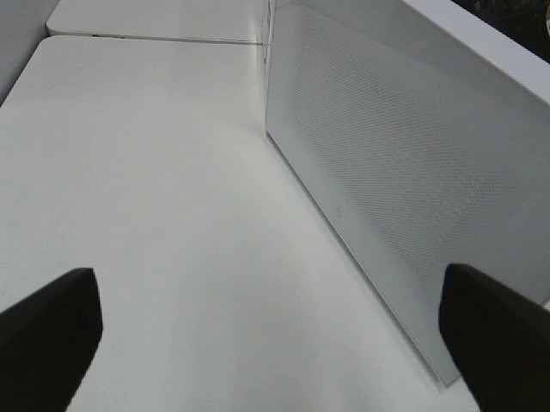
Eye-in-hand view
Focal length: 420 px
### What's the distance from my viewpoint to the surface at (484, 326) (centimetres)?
I'd estimate 10.1 cm.

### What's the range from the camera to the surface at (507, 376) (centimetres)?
About 9.3 cm from the camera.

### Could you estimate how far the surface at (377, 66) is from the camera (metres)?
It's 0.299 m away.

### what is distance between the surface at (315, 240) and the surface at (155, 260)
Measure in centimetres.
Estimated: 15.9 cm.

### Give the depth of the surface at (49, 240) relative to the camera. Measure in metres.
Its depth is about 0.416 m.

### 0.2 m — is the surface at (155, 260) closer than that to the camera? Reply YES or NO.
NO.

